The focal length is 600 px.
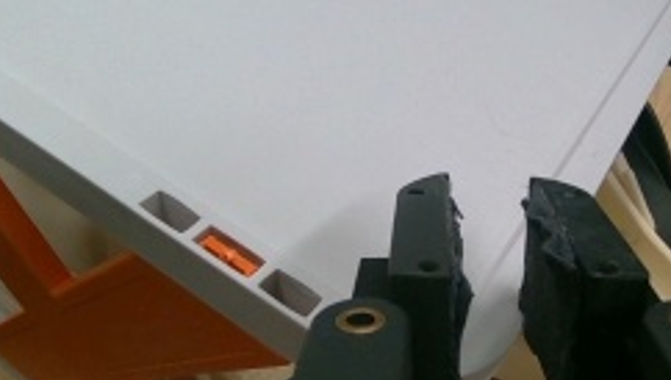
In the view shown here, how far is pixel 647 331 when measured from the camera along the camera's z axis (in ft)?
0.215

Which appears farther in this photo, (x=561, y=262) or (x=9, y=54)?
(x=9, y=54)

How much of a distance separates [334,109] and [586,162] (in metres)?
0.064

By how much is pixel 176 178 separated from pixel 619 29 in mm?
154

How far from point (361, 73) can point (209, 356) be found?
0.079 meters

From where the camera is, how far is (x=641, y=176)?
14.20 inches

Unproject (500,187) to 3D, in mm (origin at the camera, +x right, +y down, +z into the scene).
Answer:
(38, -1, 136)

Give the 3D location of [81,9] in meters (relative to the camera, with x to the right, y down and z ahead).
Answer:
(-0.060, -0.044, 0.160)

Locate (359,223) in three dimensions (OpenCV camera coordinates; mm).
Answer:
(5, 6, 117)

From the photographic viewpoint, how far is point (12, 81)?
0.429 feet

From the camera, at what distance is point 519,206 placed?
0.418 feet

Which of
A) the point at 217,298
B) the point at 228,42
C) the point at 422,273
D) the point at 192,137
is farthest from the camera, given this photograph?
the point at 228,42

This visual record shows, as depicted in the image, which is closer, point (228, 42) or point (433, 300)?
point (433, 300)

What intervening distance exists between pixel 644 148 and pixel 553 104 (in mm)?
266

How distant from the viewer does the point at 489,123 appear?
152 millimetres

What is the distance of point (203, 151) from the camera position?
5.22 inches

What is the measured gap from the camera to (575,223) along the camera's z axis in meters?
0.085

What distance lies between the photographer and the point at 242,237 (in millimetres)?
107

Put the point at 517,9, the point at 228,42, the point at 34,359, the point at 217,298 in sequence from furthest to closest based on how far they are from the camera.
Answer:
the point at 34,359 > the point at 517,9 > the point at 228,42 > the point at 217,298

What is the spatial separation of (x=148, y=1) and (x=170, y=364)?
9.2cm

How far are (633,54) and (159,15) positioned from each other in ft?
0.463

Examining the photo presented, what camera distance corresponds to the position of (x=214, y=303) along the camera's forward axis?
11.0 cm

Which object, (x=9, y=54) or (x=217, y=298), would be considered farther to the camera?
(x=9, y=54)
